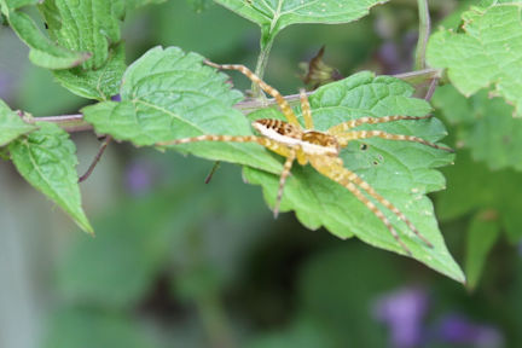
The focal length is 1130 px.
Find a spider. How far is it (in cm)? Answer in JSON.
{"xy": [318, 148], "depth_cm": 16.7}
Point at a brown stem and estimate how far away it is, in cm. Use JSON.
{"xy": [242, 105], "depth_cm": 17.1}
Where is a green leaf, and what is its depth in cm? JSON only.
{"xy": [375, 167], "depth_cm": 16.7}
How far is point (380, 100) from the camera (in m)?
0.17
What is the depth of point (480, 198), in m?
0.23
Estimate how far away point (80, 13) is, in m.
0.17
